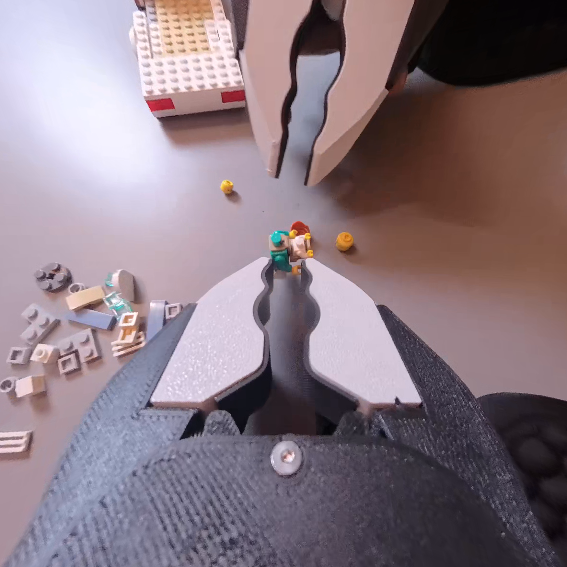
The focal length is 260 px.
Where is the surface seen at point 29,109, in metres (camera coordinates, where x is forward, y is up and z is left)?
(0.183, 0.122, 0.177)

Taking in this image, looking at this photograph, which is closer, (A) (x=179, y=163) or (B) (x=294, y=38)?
(B) (x=294, y=38)

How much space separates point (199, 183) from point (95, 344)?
0.113m

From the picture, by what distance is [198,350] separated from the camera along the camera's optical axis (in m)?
0.078

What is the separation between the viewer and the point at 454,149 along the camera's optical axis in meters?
0.195

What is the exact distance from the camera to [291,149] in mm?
187

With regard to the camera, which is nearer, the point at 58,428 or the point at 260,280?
the point at 260,280

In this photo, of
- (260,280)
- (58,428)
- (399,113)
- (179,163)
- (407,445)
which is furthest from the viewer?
(399,113)

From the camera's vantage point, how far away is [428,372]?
71 mm

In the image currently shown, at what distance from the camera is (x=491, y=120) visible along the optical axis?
20.6 centimetres

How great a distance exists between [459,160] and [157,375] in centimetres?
23.7

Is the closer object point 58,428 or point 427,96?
point 58,428

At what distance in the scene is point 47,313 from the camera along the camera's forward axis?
142mm

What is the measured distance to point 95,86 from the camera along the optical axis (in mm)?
192

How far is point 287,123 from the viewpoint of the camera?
13.4 centimetres

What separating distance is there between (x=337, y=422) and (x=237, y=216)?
13.4 cm

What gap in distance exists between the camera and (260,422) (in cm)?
13.6

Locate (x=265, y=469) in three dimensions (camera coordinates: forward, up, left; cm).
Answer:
(4.9, -3.4, 0.3)

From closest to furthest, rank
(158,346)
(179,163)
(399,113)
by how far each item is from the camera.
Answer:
(158,346) → (179,163) → (399,113)

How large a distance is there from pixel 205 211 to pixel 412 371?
14.8 centimetres

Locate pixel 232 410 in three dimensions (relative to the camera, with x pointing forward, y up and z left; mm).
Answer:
(70, -33, 13)

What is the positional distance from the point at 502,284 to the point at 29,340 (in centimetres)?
27.5

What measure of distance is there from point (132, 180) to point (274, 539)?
19.5cm
